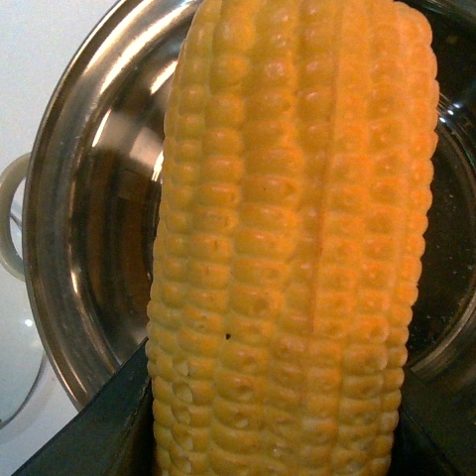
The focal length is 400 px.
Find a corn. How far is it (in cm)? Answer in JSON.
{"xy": [289, 249], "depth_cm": 6.0}
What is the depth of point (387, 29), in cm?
6.1
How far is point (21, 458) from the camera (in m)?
0.346
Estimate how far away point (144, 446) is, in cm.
7.2
